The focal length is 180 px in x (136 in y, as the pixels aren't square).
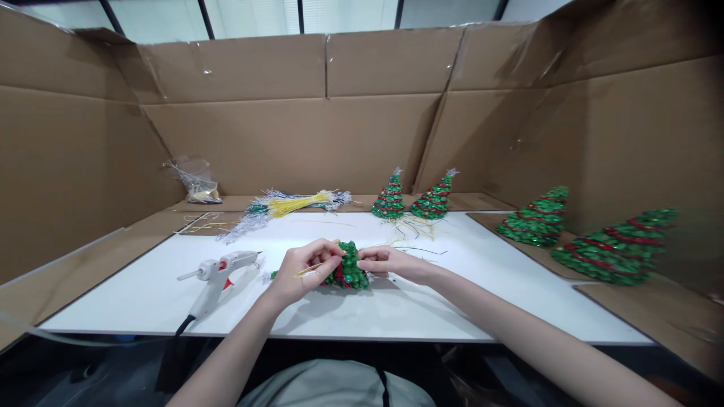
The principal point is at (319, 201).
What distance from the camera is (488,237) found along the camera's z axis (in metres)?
0.440

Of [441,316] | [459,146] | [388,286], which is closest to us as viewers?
[441,316]

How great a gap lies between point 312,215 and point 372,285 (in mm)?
320

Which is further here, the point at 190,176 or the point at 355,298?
the point at 190,176

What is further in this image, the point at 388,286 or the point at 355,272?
the point at 388,286

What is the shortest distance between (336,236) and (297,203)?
8.49 inches

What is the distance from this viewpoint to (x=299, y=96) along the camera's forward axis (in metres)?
0.549

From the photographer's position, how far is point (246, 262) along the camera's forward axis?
0.329 metres

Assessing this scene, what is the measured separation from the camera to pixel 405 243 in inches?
16.87

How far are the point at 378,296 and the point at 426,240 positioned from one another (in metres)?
0.232

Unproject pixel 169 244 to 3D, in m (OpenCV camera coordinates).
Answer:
(-0.379, 0.143, 0.446)

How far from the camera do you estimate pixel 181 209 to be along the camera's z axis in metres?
0.652

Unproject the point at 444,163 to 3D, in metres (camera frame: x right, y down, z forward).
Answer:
(0.474, -0.192, 0.666)

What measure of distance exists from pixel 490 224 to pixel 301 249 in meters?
0.558

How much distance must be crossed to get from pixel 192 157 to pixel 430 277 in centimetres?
85.7

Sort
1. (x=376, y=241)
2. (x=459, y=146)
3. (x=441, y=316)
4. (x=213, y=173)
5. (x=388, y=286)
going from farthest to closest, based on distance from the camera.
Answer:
(x=213, y=173), (x=459, y=146), (x=376, y=241), (x=388, y=286), (x=441, y=316)

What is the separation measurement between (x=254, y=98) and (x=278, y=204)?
0.452 metres

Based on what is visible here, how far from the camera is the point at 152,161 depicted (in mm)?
607

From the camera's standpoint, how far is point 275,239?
0.456m

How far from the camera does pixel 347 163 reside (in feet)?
2.182

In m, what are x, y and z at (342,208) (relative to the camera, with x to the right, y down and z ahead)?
(0.081, 0.028, 0.607)

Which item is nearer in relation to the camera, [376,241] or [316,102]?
[376,241]

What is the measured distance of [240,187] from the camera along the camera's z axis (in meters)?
0.746
